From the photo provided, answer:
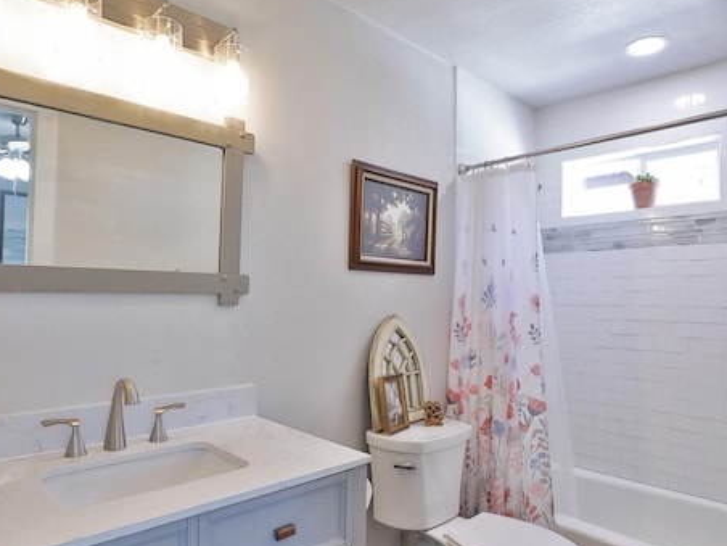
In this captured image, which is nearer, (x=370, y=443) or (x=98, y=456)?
(x=98, y=456)

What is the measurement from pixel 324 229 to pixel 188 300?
0.59 meters

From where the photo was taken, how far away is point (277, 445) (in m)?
1.37

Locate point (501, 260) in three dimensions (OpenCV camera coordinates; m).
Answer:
(0.63, -0.06, 2.31)

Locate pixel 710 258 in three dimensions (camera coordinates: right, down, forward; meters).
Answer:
(1.66, -0.07, 2.38)

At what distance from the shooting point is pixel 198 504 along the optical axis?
3.22 feet

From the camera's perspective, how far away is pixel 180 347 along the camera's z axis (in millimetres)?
1517

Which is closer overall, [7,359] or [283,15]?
[7,359]

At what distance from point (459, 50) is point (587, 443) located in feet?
7.07

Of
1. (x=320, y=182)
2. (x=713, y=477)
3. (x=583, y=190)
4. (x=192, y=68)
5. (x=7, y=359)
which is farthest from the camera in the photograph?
(x=583, y=190)

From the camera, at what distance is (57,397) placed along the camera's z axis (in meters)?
1.29

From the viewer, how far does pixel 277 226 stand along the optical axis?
1.76 metres

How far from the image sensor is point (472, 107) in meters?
2.61

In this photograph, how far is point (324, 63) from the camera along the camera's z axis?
6.34 feet

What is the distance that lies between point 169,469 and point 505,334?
1505mm

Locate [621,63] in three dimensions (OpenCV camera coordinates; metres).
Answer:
(1.24, -1.00, 2.44)

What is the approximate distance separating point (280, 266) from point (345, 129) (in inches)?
24.8

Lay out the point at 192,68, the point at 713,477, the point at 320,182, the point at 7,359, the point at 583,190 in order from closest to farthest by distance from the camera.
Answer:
1. the point at 7,359
2. the point at 192,68
3. the point at 320,182
4. the point at 713,477
5. the point at 583,190

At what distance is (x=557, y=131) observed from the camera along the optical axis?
9.80 ft

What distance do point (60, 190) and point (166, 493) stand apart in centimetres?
83

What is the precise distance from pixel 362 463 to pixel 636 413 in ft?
6.34

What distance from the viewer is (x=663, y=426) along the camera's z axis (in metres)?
2.47

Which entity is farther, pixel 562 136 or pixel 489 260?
pixel 562 136
